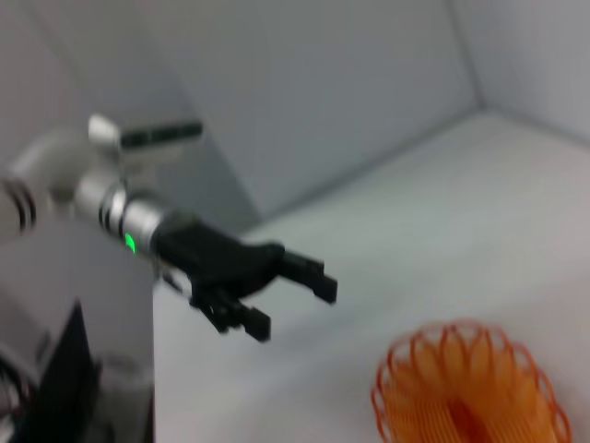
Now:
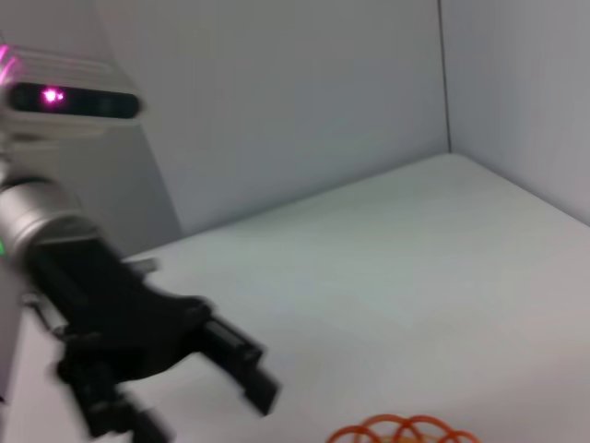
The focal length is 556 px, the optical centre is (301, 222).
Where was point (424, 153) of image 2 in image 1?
[460, 114]
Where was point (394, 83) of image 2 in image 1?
[421, 58]
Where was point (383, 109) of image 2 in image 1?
[416, 82]
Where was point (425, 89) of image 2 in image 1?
[451, 57]
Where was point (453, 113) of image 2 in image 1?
[480, 73]
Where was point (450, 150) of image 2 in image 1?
[483, 108]
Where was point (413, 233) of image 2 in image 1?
[453, 188]
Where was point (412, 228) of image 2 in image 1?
[452, 184]
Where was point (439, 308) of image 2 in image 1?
[477, 248]
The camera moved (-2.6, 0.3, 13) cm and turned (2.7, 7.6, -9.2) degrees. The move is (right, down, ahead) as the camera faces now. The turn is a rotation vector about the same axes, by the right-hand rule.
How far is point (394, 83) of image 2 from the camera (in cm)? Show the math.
In image 1: (421, 58)
Lens distortion: small
Corrected for the turn = (421, 58) rotated by (-2.7, -7.6, 9.2) degrees = (366, 104)
Disparity in x = 366 − 394 = -28 px
Pixels from centre = 366 − 301 = 65 px
Depth = (focal length × move right − pixels from centre × move ahead) / disparity = (556 × (-2.6) − 65 × 13) / (-28) = (-1445.6 − 845) / (-28) = -2290.6 / (-28) = 81.8 cm
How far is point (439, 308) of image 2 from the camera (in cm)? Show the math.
In image 1: (477, 248)
Lens distortion: small
Corrected for the turn = (477, 248) rotated by (-2.7, -7.6, 9.2) degrees = (391, 294)
Disparity in x = 391 − 439 = -48 px
Pixels from centre = 391 − 301 = 90 px
Depth = (focal length × move right − pixels from centre × move ahead) / disparity = (556 × (-2.6) − 90 × 13) / (-48) = (-1445.6 − 1170) / (-48) = -2615.6 / (-48) = 54.5 cm
